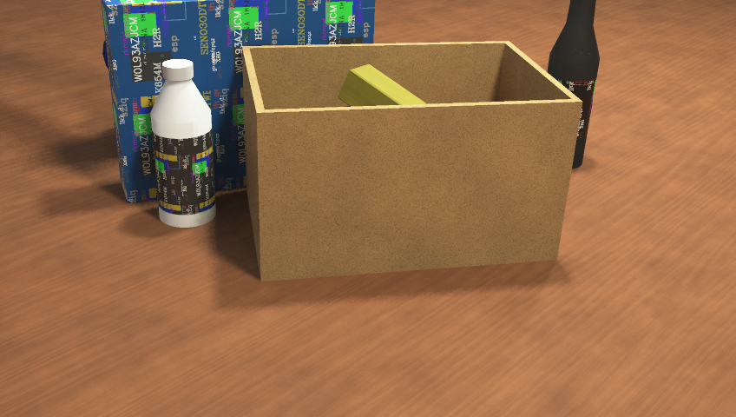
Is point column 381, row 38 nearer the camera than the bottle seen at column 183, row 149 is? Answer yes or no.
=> no
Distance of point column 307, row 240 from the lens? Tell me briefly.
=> Roughly 30.8 in from the viewpoint.
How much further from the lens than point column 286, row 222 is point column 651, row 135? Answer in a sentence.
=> Depth difference is 15.7 in.
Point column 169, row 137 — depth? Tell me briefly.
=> Roughly 32.9 in.
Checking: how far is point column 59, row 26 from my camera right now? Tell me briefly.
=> 60.8 in from the camera.
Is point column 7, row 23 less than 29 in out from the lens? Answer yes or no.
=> no
